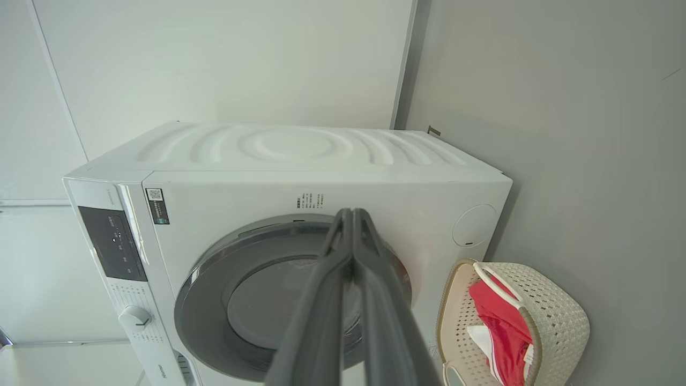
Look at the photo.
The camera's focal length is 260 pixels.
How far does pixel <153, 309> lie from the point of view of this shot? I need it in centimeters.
roughly 40.2 centimeters
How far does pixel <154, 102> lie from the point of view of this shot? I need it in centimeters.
roughly 74.9 centimeters
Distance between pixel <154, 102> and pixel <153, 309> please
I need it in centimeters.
roughly 61.0 centimeters
